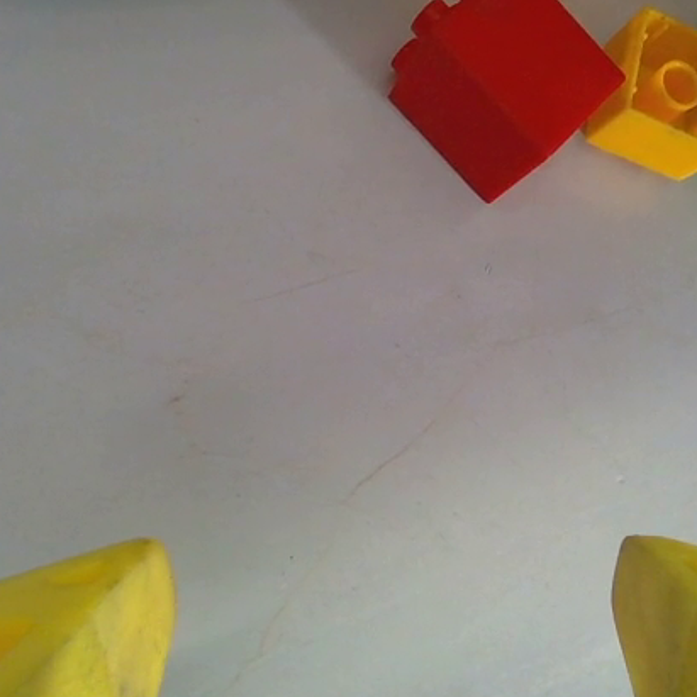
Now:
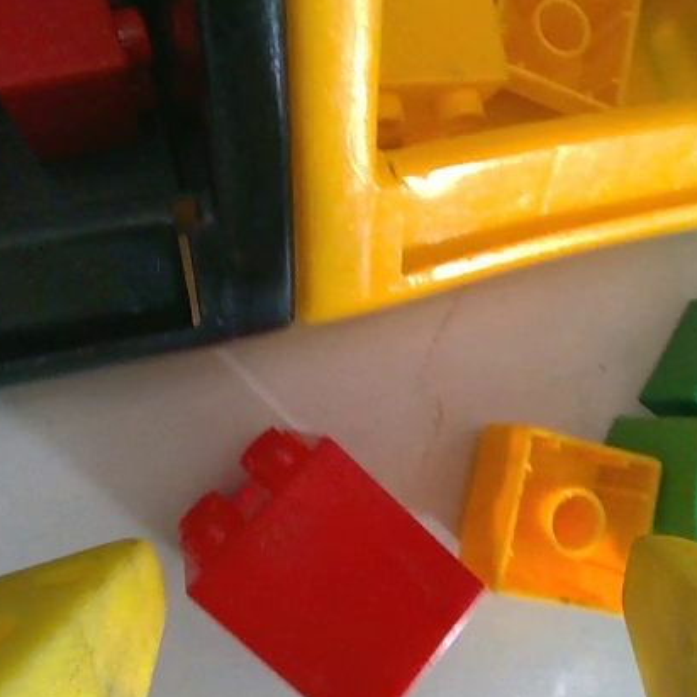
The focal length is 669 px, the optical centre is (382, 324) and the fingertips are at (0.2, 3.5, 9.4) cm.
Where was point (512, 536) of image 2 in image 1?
[636, 80]
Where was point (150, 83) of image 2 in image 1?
out of view
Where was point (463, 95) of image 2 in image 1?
out of view
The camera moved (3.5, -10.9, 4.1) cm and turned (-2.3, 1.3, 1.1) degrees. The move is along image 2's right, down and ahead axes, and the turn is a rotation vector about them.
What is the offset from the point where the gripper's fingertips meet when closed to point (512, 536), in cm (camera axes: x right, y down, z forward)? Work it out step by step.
Same point in image 1: (636, 80)
Lens distortion: small
Without the rotation = (636, 80) rotated by (2.3, -1.3, -1.1) degrees = (618, 47)
Shift in y = 47 − 536 = -489 px
Pixels from centre = 47 − 324 = -277 px
Depth = (focal length × move down − pixels from centre × move ahead) / shift = (669 × (-10.9) − (-277) × 4.1) / (-489) = (-7292.1 − (-1135.7)) / (-489) = -6156.4 / (-489) = 12.6 cm
Right of the camera = (x − centre x) × depth / focal length = (512 − 382) × 12.6 / 669 = 2.4 cm
Down from the camera = (y − centre y) × depth / focal length = (536 − 324) × 12.6 / 669 = 4.0 cm
Offset = (right, down, depth) − fingertips = (2.4, 4.0, 12.6) − (0.2, 3.5, 9.4) = (2.2, 0.5, 3.2) cm
Would closing now pinch that exact spot? no
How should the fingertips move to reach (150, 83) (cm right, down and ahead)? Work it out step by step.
Same point in image 1: out of view, so can't triangulate
Depth by eye ≈ 11.3 cm
Right of the camera = (x − centre x) × depth / focal length = (150 − 382) × 11.3 / 669 = -3.9 cm
Down from the camera = (y − centre y) × depth / focal length = (83 − 324) × 11.3 / 669 = -4.1 cm
Offset = (right, down, depth) − fingertips = (-3.9, -4.1, 11.3) − (0.2, 3.5, 9.4) = (-4.1, -7.6, 1.9) cm
Would closing now pinch that exact spot? no
